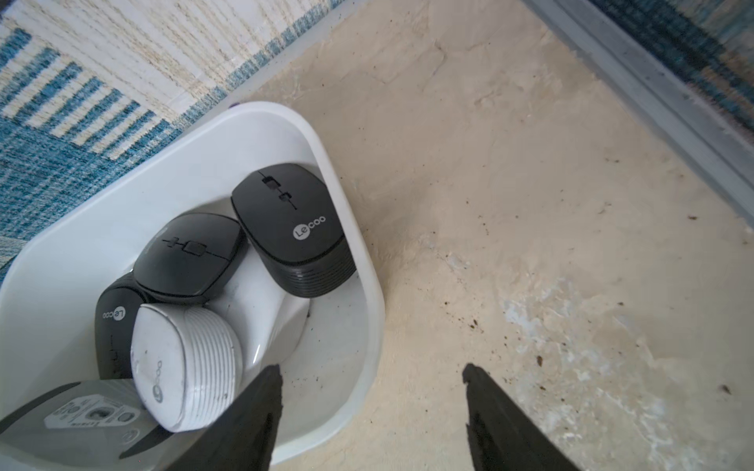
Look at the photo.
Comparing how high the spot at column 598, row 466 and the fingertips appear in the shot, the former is lower.
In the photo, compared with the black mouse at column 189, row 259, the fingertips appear lower.
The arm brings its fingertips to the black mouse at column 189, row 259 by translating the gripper 113 millimeters to the left, 2 millimeters up and 74 millimeters forward.
